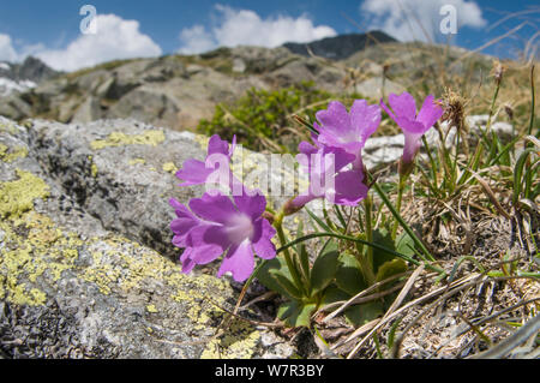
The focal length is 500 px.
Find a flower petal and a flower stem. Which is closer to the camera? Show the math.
Flower petal: at (214, 208), depth ≈ 13.0 cm
Flower stem: at (370, 238), depth ≈ 15.1 cm
Compare the depths: 13.0 < 15.1
Closer: flower petal
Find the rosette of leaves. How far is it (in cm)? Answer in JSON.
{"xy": [335, 279], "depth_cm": 16.1}
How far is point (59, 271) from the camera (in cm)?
16.7
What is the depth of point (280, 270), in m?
0.169
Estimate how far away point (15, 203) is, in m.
0.188
